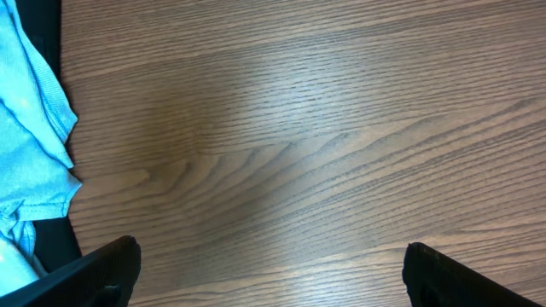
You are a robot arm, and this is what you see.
| the black fabric seen at column 57, row 251 lateral displacement | left: 0.195 m |
| the black fabric seen at column 57, row 251 z-depth | 0.247 m |
